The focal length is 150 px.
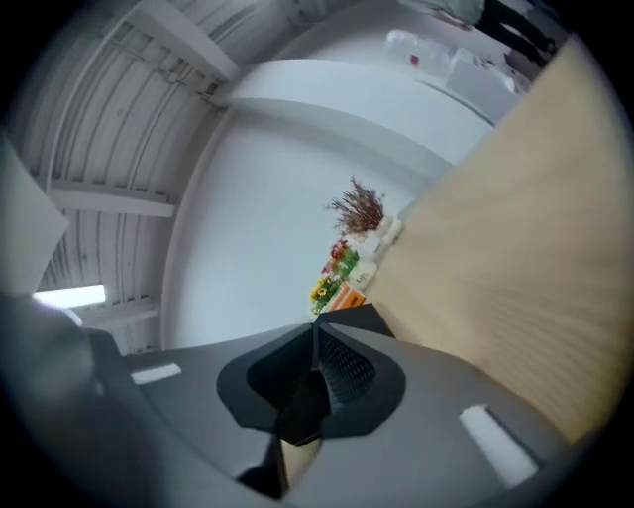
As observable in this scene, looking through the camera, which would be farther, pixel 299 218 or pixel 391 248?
pixel 299 218

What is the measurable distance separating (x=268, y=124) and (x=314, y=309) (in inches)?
58.66

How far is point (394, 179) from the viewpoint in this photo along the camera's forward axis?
843 millimetres

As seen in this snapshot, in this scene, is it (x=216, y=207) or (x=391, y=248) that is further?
(x=216, y=207)

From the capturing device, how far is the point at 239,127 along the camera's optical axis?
1134 millimetres

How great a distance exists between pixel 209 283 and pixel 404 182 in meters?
1.945

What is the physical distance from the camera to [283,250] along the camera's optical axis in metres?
1.111

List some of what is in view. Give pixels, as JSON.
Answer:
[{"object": "box", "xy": [355, 318]}]

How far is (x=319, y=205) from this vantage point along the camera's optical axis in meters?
1.010

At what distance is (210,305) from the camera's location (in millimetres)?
1405

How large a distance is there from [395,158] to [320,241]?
0.734 meters

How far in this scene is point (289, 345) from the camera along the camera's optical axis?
0.080 m

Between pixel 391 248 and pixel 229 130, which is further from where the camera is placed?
pixel 229 130

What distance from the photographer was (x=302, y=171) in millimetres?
1015

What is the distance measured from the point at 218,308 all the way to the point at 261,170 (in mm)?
1424

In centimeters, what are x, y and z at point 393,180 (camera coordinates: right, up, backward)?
(49.1, 46.3, -84.6)

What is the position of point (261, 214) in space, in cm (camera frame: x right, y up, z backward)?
(-45.0, 29.9, -113.7)

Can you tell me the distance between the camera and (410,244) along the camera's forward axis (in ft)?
1.197
